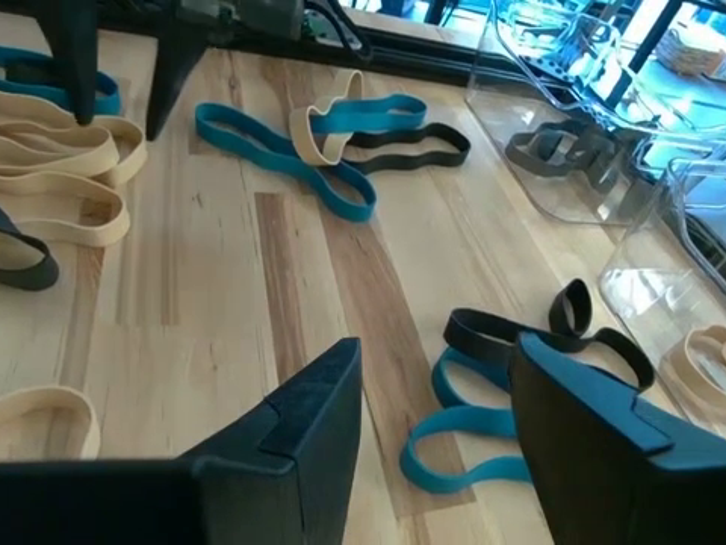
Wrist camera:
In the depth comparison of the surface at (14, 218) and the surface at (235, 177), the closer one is the surface at (14, 218).
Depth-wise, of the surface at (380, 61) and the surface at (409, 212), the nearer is the surface at (409, 212).
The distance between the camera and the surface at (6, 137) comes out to 32.0 centimetres.
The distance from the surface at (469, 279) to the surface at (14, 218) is 28.0 centimetres.
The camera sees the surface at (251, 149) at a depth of 37.3 centimetres.
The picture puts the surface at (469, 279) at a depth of 34.6 centimetres.
